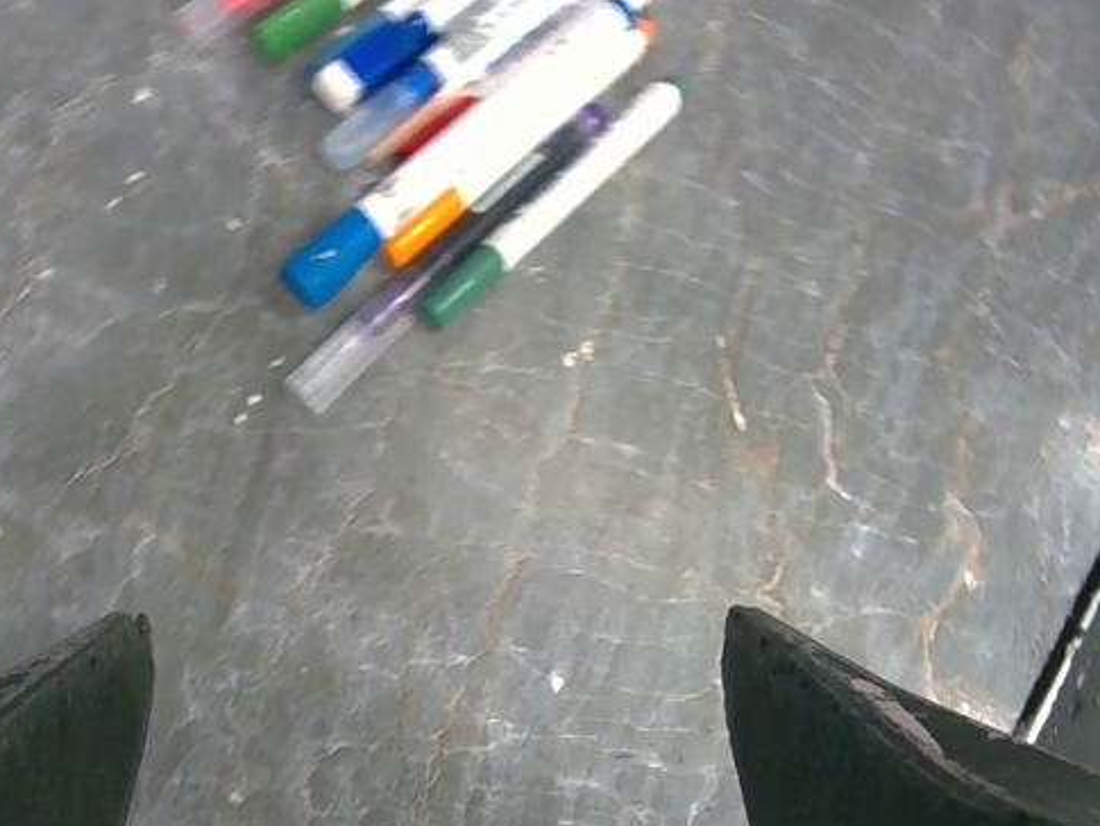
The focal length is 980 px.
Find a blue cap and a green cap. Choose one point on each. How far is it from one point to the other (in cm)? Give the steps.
Blue cap: at (334, 257), depth ≈ 29.1 cm
Green cap: at (468, 282), depth ≈ 31.2 cm
Offset across the image ≈ 4.0 cm
Depth offset = 31.2 − 29.1 = 2.1 cm
Straight-line distance = √(offset across the image² + depth offset²) = √(4.0² + 2.1²) = 4.5 cm
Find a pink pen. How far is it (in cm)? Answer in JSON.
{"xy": [200, 19], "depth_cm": 30.8}
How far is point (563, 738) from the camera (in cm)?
32.0
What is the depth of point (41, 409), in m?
0.29
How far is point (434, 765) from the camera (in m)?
0.31
